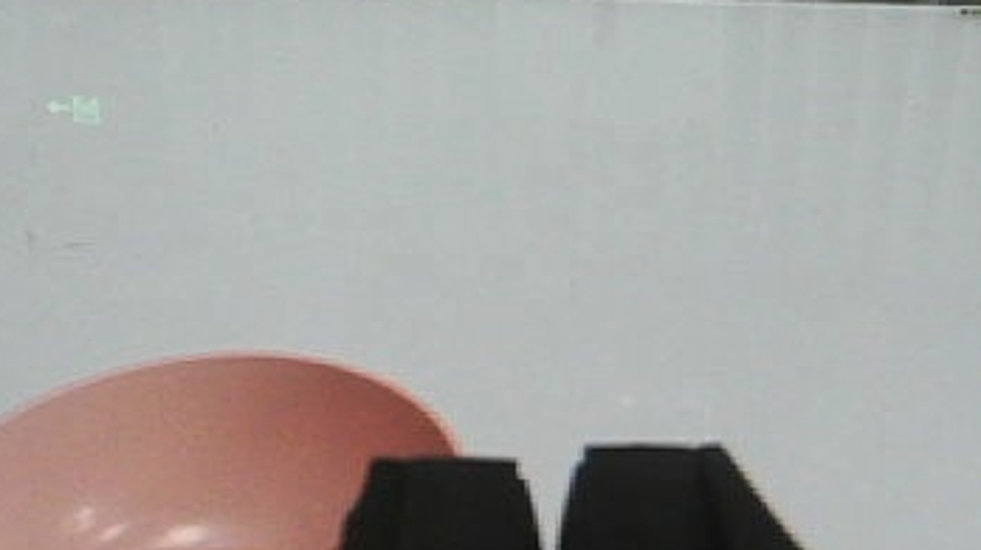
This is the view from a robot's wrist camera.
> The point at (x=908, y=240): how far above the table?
about 0.0 centimetres
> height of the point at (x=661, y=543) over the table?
about 20.0 centimetres
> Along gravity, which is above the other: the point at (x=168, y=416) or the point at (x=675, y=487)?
the point at (x=675, y=487)
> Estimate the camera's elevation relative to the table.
about 26.6 centimetres
